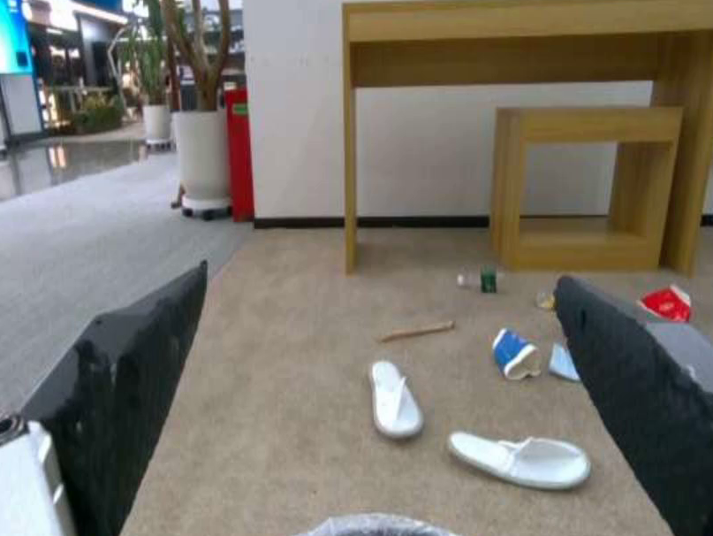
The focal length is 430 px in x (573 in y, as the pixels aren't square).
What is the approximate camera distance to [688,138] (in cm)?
161.4

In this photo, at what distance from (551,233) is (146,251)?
1.79 meters

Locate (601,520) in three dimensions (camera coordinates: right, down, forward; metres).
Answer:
(0.404, 0.312, 0.698)

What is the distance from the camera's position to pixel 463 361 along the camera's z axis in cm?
112.6

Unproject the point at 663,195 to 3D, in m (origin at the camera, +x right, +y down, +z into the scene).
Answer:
(1.146, -0.202, 1.613)

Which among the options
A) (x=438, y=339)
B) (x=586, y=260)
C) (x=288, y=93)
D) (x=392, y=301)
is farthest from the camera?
(x=288, y=93)

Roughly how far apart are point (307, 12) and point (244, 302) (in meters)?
1.17

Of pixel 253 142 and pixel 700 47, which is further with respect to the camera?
pixel 253 142

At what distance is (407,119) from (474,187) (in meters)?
0.42

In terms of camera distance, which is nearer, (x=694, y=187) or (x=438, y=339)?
(x=438, y=339)

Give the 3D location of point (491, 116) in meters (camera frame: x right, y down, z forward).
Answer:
(0.667, -0.556, 2.138)

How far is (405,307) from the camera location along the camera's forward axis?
1.41 meters

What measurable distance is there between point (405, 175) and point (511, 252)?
69.9 cm

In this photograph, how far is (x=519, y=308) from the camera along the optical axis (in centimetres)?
139.1

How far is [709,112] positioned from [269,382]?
1.65m

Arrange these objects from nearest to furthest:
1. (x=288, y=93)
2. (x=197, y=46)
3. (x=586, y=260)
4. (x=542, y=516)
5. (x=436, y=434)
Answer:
(x=542, y=516), (x=436, y=434), (x=586, y=260), (x=288, y=93), (x=197, y=46)

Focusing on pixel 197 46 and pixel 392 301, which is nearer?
pixel 392 301

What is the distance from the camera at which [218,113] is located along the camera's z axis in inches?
92.84

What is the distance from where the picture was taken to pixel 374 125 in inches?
85.81

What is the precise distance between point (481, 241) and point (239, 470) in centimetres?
148.0

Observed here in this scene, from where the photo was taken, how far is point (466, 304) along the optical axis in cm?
141.5

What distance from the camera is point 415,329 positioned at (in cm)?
124.9

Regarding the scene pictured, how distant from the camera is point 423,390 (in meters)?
1.02
